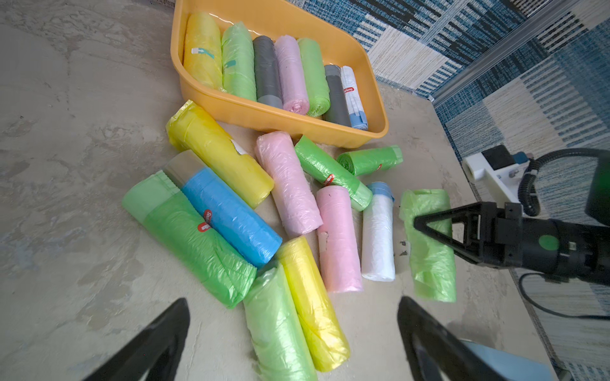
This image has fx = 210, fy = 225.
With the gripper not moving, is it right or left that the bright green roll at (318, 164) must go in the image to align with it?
Left.
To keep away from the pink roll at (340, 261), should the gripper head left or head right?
Left.
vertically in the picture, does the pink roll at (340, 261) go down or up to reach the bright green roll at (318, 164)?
Up.
